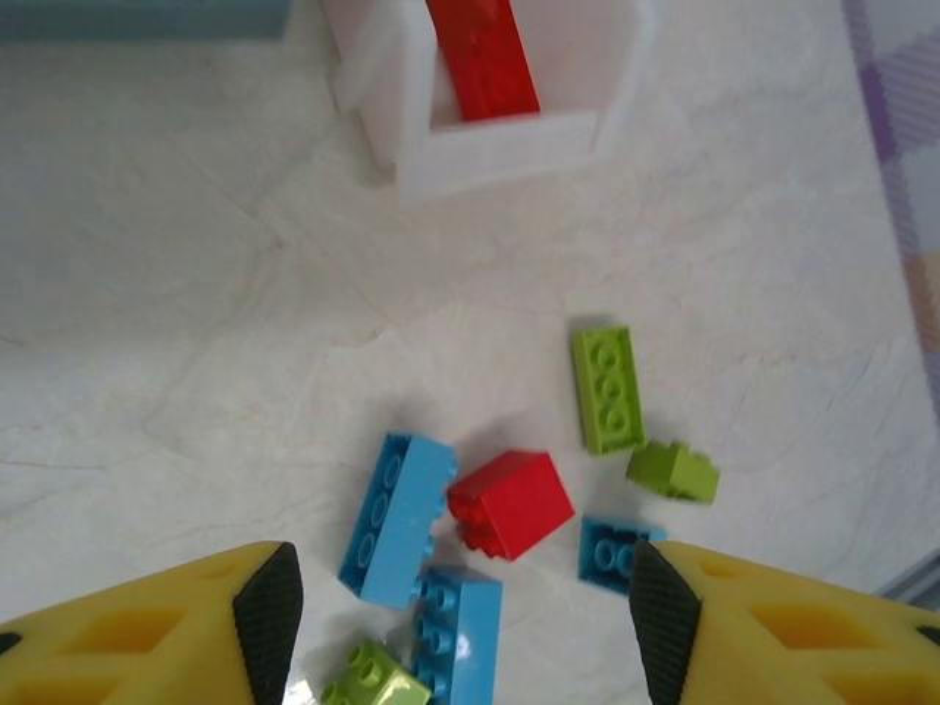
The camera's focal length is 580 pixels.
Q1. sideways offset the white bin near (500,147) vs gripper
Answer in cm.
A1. About 1.6cm to the right.

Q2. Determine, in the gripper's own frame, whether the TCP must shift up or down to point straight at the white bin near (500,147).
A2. Move the gripper up.

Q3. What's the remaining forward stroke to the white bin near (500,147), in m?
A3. 0.189m more.

